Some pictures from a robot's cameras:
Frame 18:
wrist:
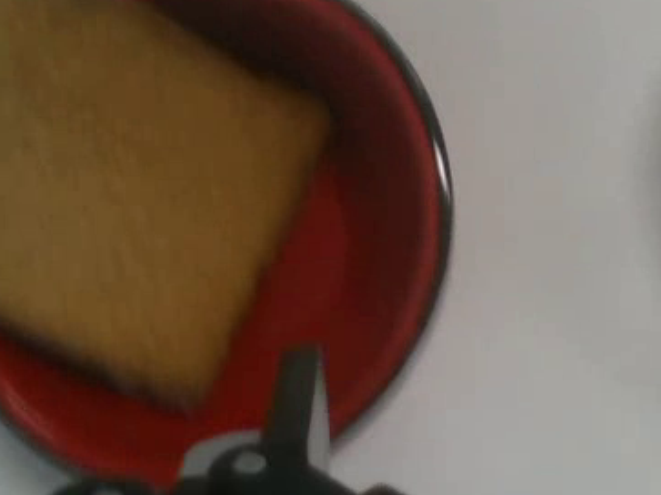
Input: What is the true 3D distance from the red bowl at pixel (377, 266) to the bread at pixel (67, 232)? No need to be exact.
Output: 9 centimeters.
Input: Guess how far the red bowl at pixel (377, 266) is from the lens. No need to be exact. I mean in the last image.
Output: 34 centimeters.
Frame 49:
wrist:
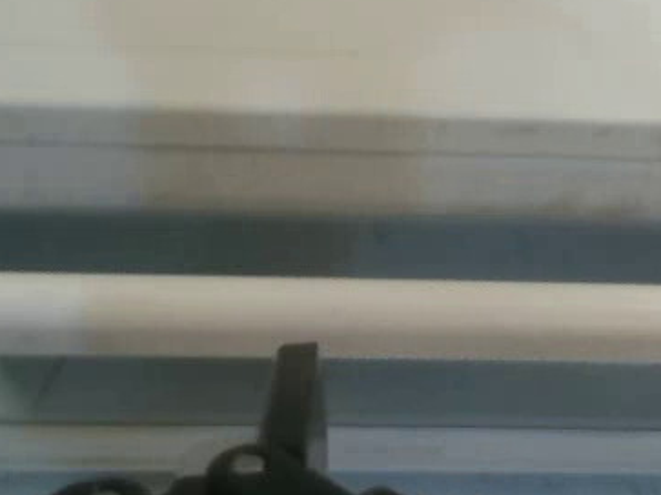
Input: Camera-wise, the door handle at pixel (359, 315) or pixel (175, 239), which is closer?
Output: The door handle at pixel (359, 315).
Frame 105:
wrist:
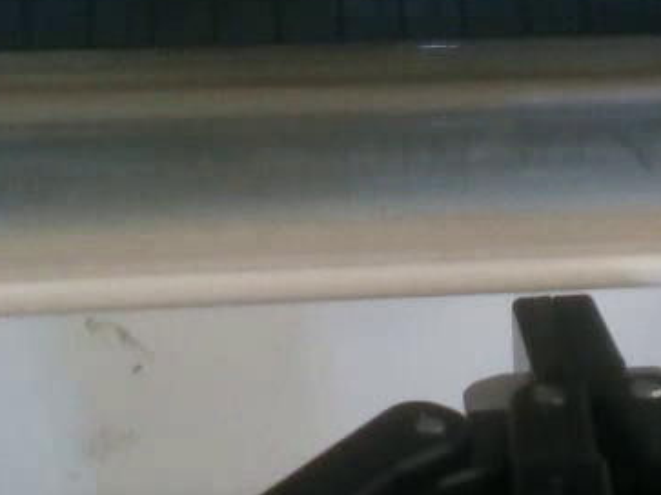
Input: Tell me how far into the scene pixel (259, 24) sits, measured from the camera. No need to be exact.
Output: 44 centimeters.
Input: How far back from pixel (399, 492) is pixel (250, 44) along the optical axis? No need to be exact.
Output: 31 centimeters.
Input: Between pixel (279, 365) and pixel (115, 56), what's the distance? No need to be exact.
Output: 13 centimeters.
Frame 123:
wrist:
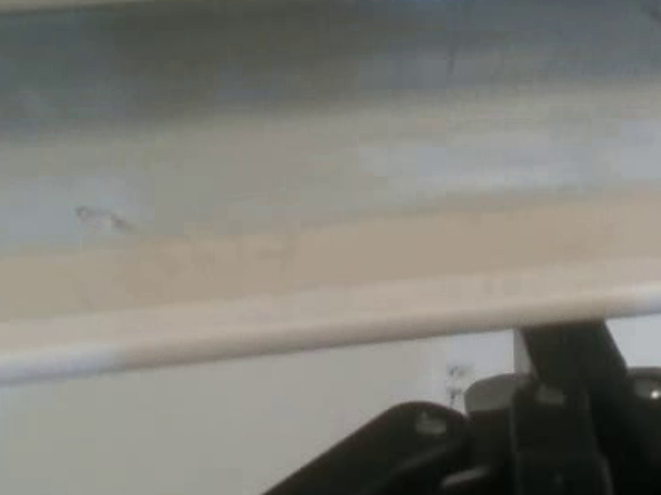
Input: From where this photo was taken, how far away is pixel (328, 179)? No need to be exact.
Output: 39 centimeters.
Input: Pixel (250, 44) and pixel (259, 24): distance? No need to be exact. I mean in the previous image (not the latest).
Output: 1 centimeter.
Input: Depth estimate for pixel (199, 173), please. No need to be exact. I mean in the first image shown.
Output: 32 centimeters.
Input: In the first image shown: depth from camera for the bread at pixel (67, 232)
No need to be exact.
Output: 31 centimeters.
